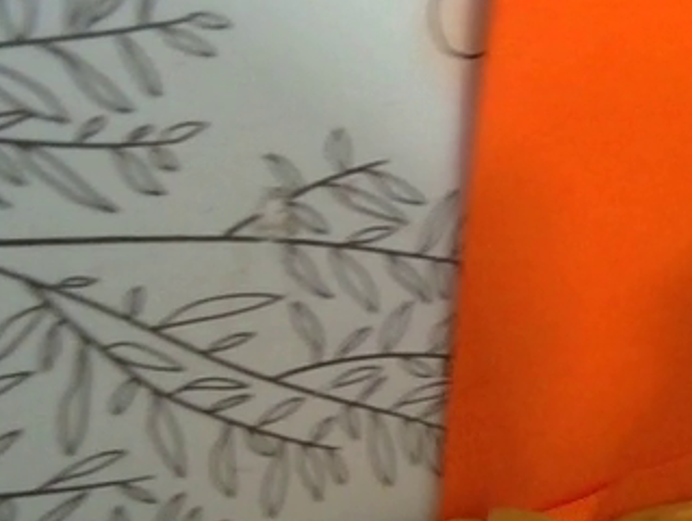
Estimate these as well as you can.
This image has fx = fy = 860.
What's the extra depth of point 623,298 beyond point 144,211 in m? 0.025
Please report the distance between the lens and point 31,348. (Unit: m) 0.067
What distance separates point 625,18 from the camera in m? 0.081
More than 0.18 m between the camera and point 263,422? no
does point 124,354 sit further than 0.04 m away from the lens yes
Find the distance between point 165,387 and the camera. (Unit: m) 0.073
